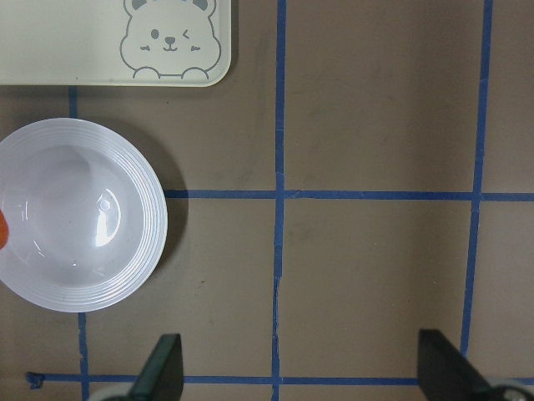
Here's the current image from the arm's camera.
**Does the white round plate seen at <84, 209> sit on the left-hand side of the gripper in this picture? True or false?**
true

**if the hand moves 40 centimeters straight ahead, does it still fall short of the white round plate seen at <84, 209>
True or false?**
false

